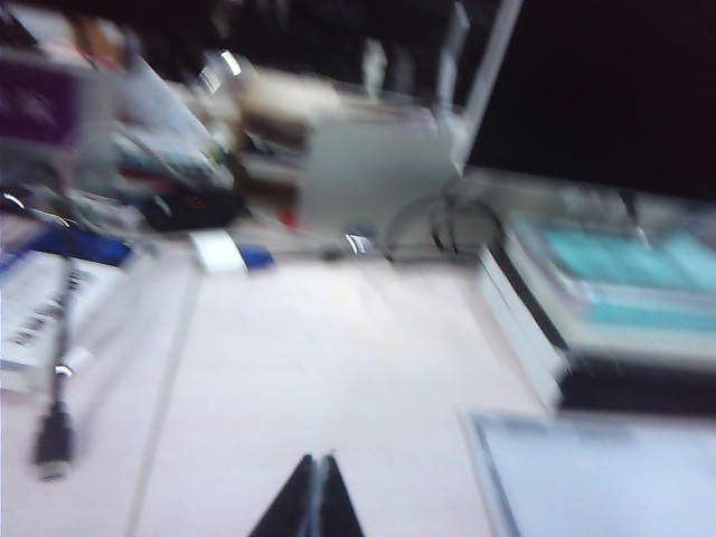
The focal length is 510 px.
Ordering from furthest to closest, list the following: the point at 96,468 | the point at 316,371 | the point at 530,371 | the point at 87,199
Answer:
1. the point at 87,199
2. the point at 530,371
3. the point at 316,371
4. the point at 96,468

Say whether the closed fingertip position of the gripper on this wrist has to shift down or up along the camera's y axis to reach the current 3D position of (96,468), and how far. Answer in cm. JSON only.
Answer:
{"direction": "down", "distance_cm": 8.4}

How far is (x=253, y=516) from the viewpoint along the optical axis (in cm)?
31.1

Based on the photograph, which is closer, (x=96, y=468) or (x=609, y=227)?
(x=96, y=468)

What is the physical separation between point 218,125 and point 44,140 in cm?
25.2

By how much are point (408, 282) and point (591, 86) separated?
0.281 m

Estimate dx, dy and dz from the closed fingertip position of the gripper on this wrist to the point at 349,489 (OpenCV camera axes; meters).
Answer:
(-0.003, 0.109, 0.246)

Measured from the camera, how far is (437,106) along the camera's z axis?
0.665 m

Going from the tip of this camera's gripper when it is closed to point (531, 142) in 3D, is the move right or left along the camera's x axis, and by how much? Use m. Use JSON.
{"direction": "right", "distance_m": 0.142}

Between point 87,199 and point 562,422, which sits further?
point 87,199

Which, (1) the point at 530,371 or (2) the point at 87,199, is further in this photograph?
(2) the point at 87,199

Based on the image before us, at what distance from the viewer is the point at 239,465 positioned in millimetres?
337

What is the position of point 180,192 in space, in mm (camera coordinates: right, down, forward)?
(-209, -86, 571)

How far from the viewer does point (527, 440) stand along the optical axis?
41.6 cm

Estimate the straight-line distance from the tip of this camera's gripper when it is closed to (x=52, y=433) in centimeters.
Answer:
28.9

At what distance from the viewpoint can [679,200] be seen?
18.56 inches

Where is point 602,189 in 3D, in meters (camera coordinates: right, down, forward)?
(0.207, -0.071, 0.451)

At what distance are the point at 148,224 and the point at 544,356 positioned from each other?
1.389 feet

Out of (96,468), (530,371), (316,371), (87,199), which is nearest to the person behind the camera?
(96,468)

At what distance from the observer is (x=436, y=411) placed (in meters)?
0.421

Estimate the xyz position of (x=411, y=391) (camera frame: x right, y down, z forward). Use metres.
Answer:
(0.037, 0.104, 0.436)

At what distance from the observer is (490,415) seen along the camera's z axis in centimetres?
43.1

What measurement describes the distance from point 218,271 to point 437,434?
0.888 feet

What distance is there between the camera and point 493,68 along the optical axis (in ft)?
1.239

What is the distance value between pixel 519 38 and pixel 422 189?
0.259 meters

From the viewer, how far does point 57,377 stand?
0.350m

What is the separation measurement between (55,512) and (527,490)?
30.5cm
